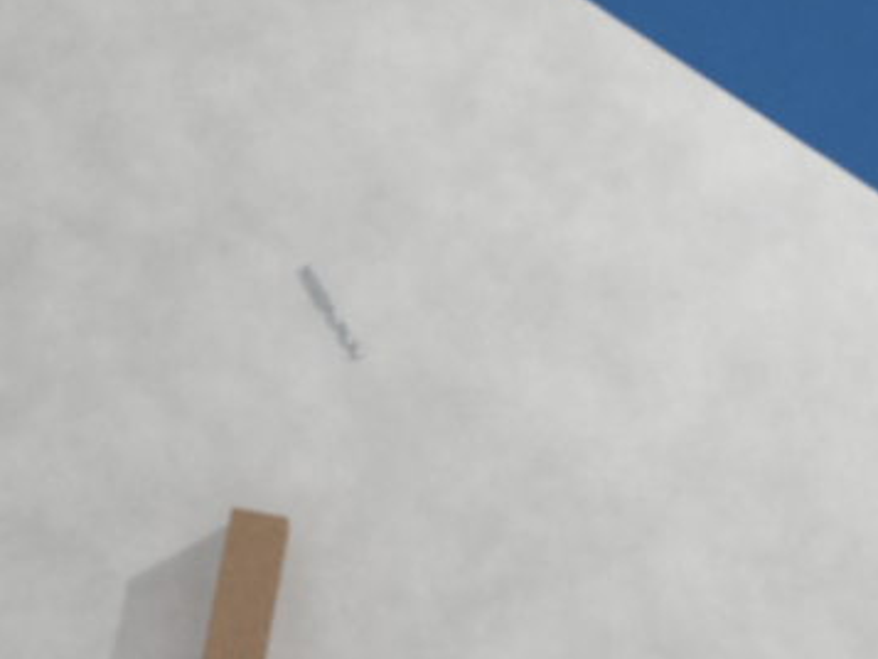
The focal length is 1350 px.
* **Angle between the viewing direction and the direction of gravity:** 16°
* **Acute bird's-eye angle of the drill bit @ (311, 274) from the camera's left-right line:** 58°
